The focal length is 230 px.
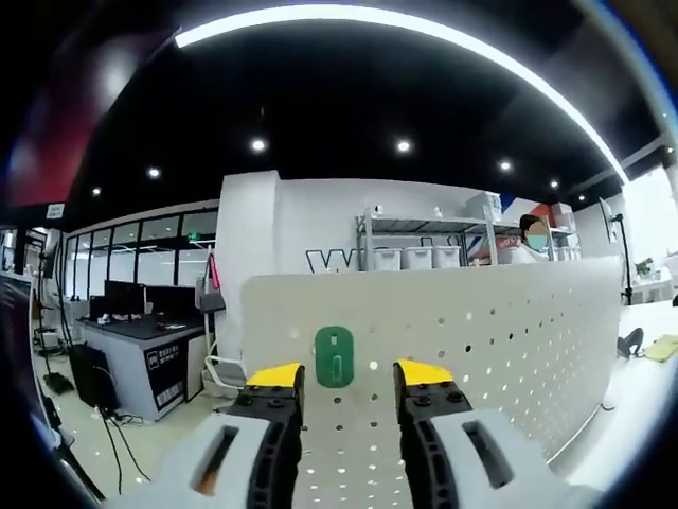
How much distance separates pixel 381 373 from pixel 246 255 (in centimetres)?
238.3

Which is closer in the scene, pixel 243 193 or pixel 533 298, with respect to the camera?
pixel 533 298

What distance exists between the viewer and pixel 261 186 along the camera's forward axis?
2401 millimetres

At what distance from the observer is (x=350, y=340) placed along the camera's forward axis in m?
0.14

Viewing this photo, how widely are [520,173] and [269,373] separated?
4363 mm

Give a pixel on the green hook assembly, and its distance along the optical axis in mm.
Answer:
(335, 355), 138 mm

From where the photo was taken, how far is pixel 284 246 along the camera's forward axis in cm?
259.6

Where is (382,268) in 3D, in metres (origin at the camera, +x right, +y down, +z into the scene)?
(0.361, 0.087, 2.092)

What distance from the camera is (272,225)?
233.8cm

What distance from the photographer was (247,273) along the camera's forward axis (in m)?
2.22

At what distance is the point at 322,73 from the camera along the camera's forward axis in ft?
5.19

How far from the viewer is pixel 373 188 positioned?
9.269 feet

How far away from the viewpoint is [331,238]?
8.732 ft

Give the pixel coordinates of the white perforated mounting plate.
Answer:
(498, 329)

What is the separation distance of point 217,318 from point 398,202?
2619 mm

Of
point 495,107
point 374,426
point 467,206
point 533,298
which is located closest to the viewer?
point 374,426

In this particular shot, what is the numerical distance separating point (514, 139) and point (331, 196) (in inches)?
109.08

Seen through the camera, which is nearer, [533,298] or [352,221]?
[533,298]

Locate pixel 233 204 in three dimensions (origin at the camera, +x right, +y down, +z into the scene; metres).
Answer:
(-1.299, -0.648, 2.336)
